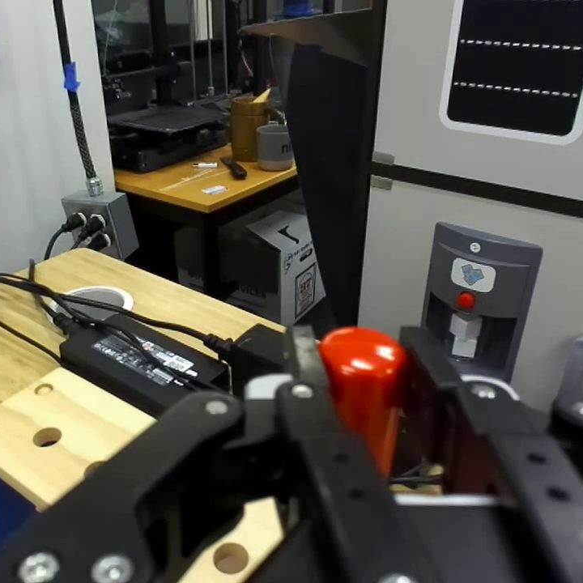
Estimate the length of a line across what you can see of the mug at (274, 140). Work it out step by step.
Actual size: about 10.3 cm
Endpoints: (273, 124), (276, 171)
Apparent size = sqrt((276 - 273)^2 + (171 - 124)^2) = 47 px
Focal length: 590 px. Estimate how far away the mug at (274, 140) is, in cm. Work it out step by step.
Depth = focal length * actual size / apparent size = 590 * 10.3 / 47 = 129.3 cm
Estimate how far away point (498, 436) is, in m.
0.105
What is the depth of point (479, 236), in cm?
60.3
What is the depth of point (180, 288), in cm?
67.9
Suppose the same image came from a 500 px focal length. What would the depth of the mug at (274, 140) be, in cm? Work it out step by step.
Depth = focal length * actual size / apparent size = 500 * 10.3 / 47 = 109.6 cm
